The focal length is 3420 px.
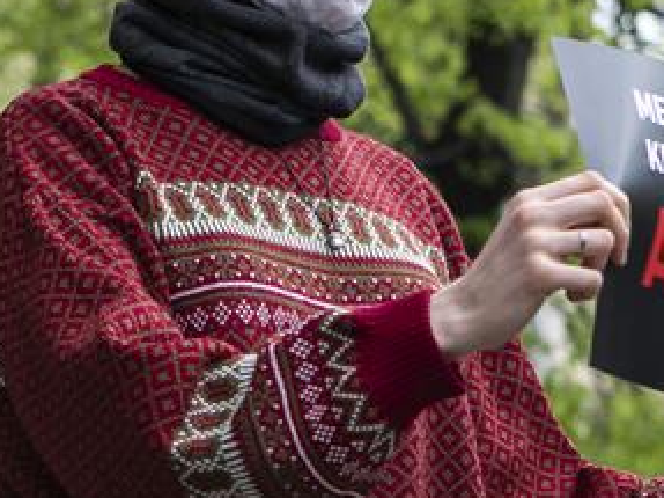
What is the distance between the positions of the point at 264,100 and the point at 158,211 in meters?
0.20

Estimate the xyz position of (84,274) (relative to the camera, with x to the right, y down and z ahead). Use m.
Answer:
(-0.22, 0.02, 3.05)

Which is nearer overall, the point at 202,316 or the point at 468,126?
the point at 202,316

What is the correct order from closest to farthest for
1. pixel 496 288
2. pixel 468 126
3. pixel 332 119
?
1. pixel 496 288
2. pixel 332 119
3. pixel 468 126

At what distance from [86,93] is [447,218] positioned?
52 centimetres

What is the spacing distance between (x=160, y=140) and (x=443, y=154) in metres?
11.6

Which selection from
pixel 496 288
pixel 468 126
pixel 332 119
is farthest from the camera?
pixel 468 126

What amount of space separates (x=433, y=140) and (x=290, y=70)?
11645mm

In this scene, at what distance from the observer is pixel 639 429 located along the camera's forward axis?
50.8 feet

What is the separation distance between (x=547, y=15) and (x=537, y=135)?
0.51 meters

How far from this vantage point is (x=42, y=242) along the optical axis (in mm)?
3094

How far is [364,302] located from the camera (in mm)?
3258

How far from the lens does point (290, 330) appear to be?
3.15m

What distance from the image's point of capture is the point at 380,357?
2.92 meters

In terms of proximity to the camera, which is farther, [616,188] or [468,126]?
[468,126]

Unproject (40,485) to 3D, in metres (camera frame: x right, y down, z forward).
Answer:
(-0.27, 0.22, 3.14)

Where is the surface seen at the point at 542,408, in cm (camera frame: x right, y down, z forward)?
(22, 17, 361)

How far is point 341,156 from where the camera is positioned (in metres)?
3.41

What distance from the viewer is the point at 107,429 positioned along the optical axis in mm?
2968

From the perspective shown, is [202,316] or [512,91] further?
[512,91]

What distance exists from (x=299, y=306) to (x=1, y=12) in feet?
48.1

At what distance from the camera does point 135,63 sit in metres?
3.36

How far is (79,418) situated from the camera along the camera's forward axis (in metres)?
2.99
